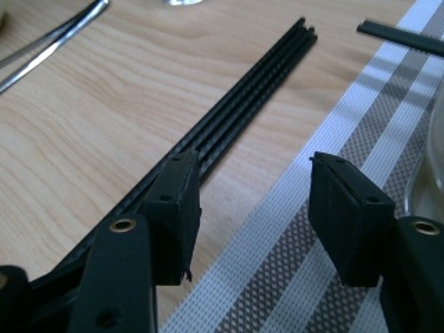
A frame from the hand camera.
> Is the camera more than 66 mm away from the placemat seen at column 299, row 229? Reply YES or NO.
YES
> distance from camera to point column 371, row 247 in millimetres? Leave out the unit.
71
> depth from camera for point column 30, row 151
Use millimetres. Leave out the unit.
150
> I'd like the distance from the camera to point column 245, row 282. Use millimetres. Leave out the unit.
105
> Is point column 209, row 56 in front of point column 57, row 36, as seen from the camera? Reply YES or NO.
YES
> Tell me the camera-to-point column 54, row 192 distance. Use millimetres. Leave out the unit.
135
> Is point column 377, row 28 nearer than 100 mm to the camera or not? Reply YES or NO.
NO
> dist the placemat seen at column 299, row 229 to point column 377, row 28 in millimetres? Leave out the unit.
107
